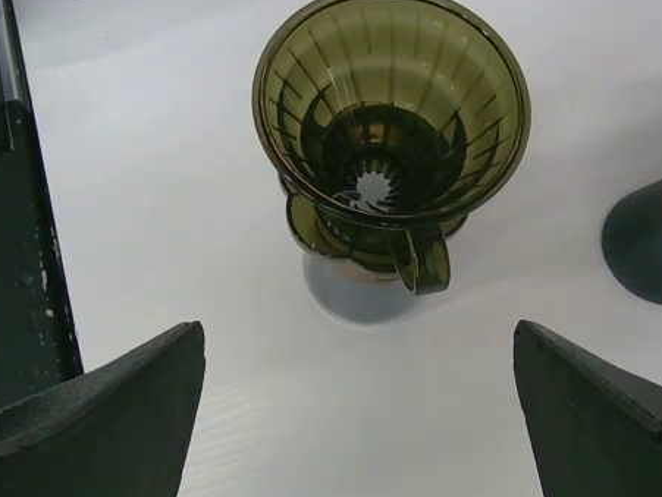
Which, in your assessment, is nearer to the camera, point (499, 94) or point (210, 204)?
point (499, 94)

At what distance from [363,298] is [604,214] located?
0.194m

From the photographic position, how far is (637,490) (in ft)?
0.261

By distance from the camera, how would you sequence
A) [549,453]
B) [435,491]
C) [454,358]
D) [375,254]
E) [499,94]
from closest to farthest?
1. [549,453]
2. [499,94]
3. [375,254]
4. [435,491]
5. [454,358]

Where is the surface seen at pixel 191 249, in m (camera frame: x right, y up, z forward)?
(-0.099, -0.001, 0.416)

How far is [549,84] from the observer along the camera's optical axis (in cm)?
46.2

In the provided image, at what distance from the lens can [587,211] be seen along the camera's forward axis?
42.3 cm

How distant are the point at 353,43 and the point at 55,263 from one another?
28.4 cm

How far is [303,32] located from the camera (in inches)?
9.13

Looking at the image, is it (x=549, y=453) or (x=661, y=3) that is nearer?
(x=549, y=453)

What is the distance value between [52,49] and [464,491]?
1.504 feet

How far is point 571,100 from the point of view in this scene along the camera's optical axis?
0.457 metres

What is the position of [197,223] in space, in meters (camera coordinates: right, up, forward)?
(-0.096, 0.018, 0.423)

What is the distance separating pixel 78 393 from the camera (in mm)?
98

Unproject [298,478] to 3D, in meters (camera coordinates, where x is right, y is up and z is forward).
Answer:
(-0.020, -0.147, 0.361)

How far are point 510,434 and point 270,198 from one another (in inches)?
9.27

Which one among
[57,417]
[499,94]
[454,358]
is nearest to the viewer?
[57,417]

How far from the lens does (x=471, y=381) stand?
1.248 ft

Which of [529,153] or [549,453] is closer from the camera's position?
[549,453]

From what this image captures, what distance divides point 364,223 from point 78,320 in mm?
274

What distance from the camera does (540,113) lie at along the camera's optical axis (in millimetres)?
453

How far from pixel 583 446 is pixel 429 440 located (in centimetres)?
28.4

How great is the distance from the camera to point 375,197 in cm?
28.9
